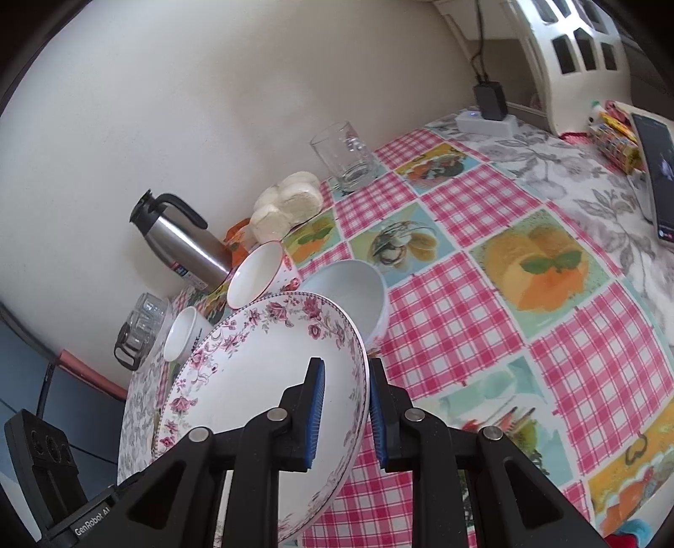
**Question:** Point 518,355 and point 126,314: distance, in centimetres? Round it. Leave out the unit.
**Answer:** 117

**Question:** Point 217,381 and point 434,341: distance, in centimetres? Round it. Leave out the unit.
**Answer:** 19

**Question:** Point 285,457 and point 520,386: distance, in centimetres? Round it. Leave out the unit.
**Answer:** 18

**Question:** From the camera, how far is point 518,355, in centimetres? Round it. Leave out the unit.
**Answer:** 17

